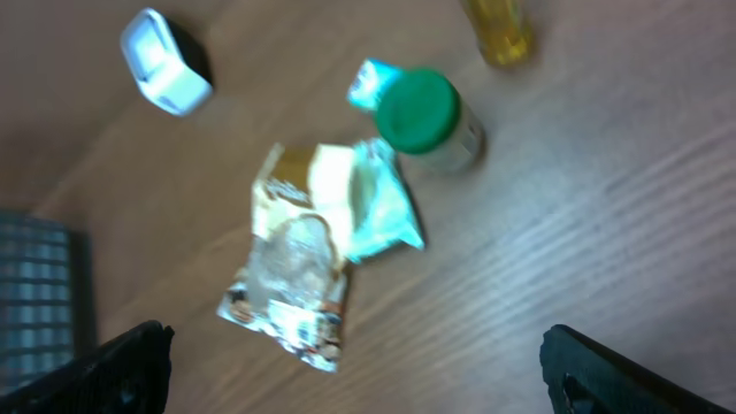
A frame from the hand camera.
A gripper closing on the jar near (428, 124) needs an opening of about 0.058 m.
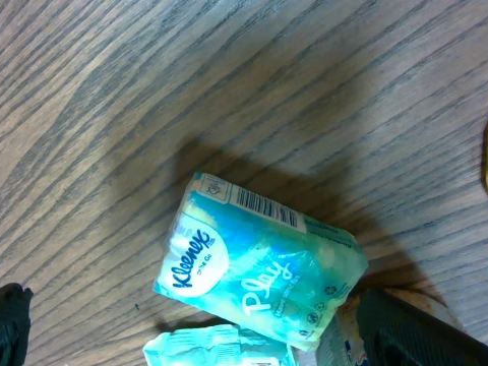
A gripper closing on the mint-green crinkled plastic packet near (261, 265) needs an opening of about 0.074 m.
